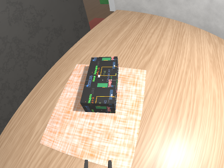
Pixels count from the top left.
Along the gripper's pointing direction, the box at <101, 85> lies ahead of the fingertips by 21 centimetres.
